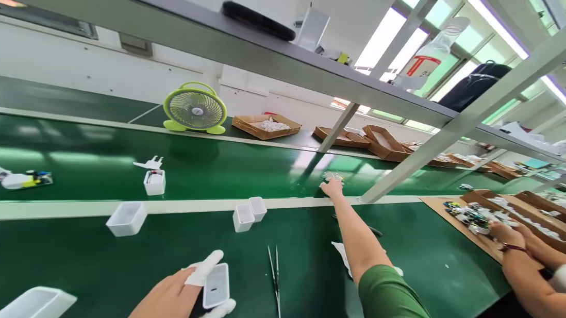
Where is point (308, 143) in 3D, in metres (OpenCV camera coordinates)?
(0.163, -0.133, 1.000)

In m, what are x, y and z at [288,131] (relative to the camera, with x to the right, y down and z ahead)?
(0.036, -0.221, 0.978)

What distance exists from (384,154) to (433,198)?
466 mm

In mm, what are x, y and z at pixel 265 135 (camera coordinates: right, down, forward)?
(-82, -159, 819)

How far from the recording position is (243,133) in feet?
2.952

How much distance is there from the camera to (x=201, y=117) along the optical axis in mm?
701

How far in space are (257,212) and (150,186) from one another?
0.263 metres

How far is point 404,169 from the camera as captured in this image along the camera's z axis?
18.43 inches

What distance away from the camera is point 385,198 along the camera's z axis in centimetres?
69.9

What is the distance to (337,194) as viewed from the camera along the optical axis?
50.1 centimetres

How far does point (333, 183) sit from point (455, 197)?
2.900 ft

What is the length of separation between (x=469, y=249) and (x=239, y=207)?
0.795 m

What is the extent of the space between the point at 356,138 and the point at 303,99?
1.048 m

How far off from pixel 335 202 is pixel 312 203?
0.069 metres

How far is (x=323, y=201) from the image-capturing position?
1.646 ft

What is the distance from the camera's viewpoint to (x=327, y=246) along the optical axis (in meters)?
0.390

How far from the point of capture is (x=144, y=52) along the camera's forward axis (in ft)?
4.707

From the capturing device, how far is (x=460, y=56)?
6.306 feet
